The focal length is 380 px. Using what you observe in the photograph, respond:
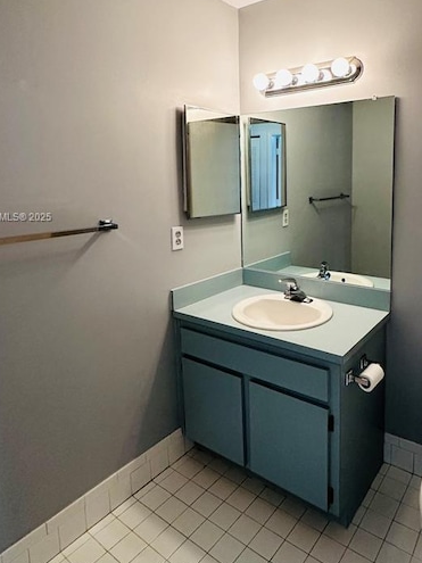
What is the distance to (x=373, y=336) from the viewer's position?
1662 mm

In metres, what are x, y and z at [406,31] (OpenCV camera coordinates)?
(0.85, -1.09, 1.41)

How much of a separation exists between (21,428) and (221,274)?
1098 mm

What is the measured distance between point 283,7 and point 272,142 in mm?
703

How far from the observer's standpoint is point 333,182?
1849 millimetres

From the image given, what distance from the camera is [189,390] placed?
2.07m

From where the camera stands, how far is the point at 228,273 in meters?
2.24

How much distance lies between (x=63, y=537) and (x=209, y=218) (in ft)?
4.80

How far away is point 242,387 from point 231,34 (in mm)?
1840

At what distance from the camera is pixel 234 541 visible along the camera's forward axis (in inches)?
68.3

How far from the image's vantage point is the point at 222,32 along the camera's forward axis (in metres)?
1.90

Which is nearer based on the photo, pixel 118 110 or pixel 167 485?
pixel 118 110

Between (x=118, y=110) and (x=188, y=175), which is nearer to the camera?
(x=118, y=110)

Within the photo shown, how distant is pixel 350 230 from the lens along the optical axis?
184 centimetres

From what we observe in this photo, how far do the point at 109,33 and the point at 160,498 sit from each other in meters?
2.05

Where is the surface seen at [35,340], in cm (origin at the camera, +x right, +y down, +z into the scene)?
(-61, 19, 155)

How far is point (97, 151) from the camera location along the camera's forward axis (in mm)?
1563

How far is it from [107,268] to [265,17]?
1543 mm

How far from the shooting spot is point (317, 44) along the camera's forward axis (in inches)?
66.6

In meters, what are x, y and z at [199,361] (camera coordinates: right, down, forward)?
(-0.03, 0.36, 1.97)
